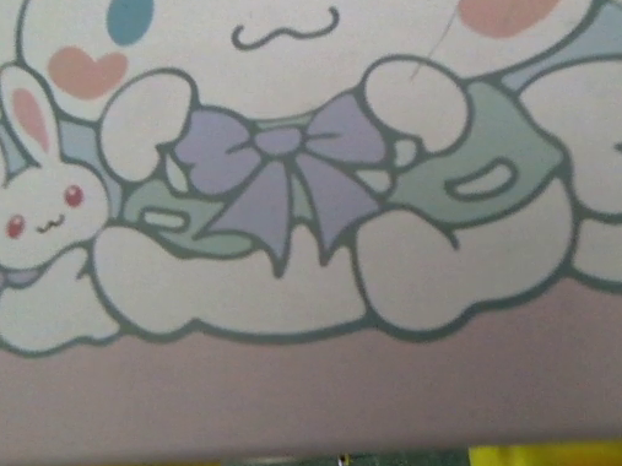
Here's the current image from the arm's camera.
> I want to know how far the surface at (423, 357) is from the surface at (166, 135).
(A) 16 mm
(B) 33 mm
(B) 33 mm
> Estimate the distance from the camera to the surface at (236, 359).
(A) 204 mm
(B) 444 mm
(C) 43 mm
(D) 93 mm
(C) 43 mm
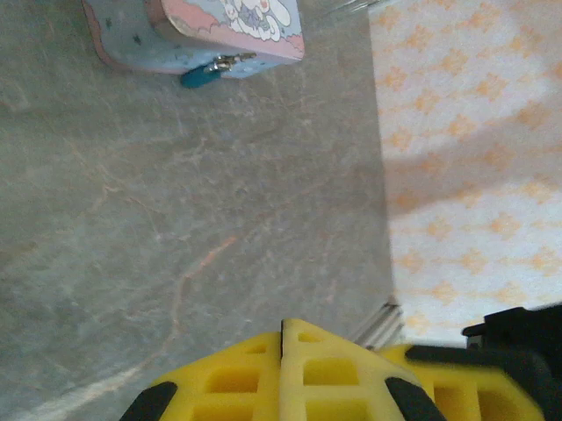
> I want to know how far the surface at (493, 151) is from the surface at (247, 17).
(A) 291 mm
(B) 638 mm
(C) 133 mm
(B) 638 mm
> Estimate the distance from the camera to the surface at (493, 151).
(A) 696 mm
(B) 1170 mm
(A) 696 mm
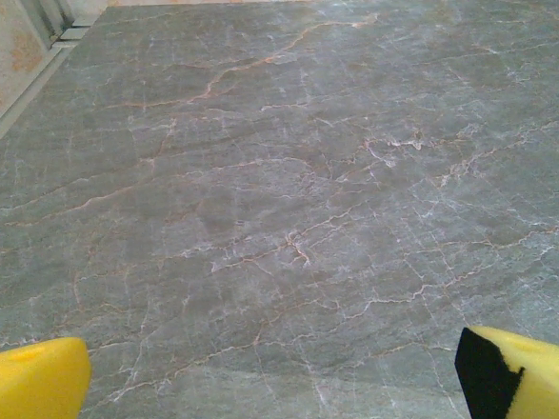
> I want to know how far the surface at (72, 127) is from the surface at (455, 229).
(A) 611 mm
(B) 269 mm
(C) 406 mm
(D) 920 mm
(B) 269 mm
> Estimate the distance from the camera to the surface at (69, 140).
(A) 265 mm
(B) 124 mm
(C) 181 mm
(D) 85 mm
(A) 265 mm
